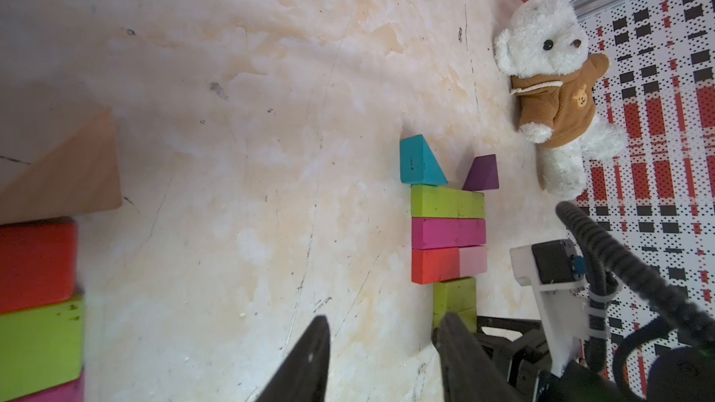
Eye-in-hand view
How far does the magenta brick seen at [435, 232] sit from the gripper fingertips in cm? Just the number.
19.0
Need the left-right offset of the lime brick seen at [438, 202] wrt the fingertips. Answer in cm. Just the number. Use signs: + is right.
5.6
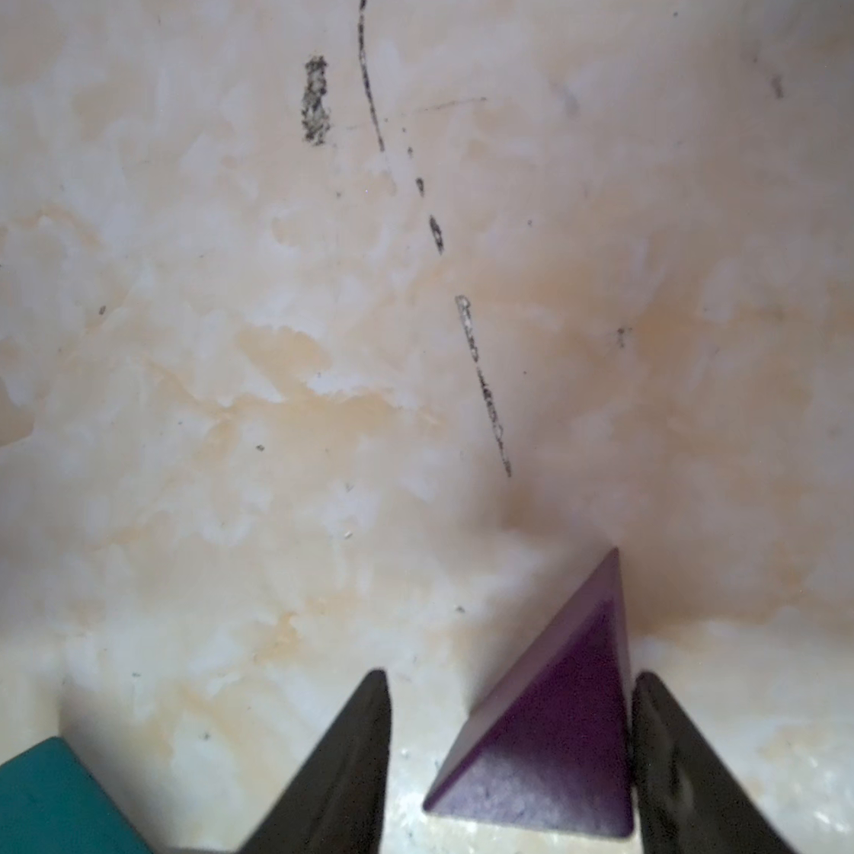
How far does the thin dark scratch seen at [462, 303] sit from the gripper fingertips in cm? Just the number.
8.2
